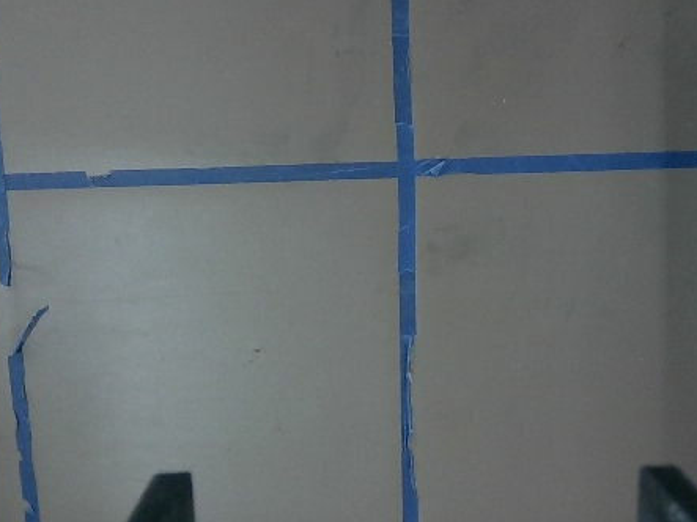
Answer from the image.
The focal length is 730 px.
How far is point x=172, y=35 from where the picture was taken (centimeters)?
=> Close to 42.2 centimeters.
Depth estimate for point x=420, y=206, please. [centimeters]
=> It's roughly 43.7 centimeters from the lens.
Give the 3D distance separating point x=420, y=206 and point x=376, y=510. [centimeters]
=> Roughly 19.9 centimeters in a straight line.
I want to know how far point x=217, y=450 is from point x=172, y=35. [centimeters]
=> Around 25.9 centimeters, point to point.
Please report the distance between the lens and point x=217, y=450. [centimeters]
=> Point x=217, y=450 sits about 47.6 centimeters away.
